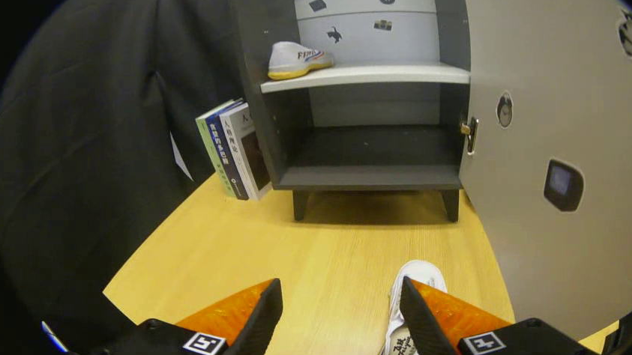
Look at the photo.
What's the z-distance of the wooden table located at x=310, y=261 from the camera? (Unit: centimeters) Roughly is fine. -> about 37 centimetres
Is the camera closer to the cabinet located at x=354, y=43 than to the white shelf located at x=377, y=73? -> no
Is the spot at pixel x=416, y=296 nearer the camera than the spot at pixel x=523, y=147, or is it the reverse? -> the spot at pixel x=416, y=296
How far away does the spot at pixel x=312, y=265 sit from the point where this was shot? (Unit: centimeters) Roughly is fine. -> about 36 centimetres
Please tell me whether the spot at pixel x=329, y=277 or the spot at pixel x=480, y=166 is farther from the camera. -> the spot at pixel x=329, y=277
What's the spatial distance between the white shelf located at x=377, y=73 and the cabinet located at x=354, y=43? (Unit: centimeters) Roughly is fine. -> about 29 centimetres
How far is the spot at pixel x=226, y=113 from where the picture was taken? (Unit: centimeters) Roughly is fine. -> about 46 centimetres
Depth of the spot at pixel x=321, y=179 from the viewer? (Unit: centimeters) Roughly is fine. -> about 39 centimetres
